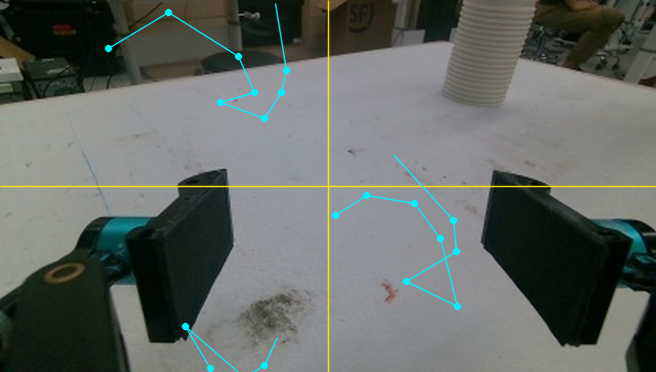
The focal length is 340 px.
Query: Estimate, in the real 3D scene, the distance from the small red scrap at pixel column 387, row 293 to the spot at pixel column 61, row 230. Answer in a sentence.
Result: The small red scrap at pixel column 387, row 293 and the spot at pixel column 61, row 230 sit about 176 mm from each other.
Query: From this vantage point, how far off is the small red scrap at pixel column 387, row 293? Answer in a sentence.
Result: The image puts the small red scrap at pixel column 387, row 293 at a depth of 158 mm.
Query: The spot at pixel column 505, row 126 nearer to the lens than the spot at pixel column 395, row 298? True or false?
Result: false
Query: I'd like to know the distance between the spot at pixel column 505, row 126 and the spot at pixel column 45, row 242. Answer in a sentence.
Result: The spot at pixel column 505, row 126 and the spot at pixel column 45, row 242 are 376 mm apart.
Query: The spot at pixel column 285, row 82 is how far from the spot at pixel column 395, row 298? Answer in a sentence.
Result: Between the spot at pixel column 395, row 298 and the spot at pixel column 285, row 82, the distance is 324 mm.
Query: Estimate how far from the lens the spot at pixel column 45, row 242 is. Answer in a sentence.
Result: From the look of it, the spot at pixel column 45, row 242 is 172 mm from the camera.
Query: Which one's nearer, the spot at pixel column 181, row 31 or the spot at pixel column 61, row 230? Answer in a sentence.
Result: The spot at pixel column 181, row 31 and the spot at pixel column 61, row 230 differ in depth, and the closer of them is the spot at pixel column 61, row 230.
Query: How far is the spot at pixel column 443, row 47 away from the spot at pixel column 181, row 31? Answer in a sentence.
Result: distance from the spot at pixel column 443, row 47 to the spot at pixel column 181, row 31 is roughly 1634 mm
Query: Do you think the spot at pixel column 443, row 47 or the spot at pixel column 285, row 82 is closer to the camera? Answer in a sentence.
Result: Out of the spot at pixel column 443, row 47 and the spot at pixel column 285, row 82, closest to the camera is the spot at pixel column 285, row 82.
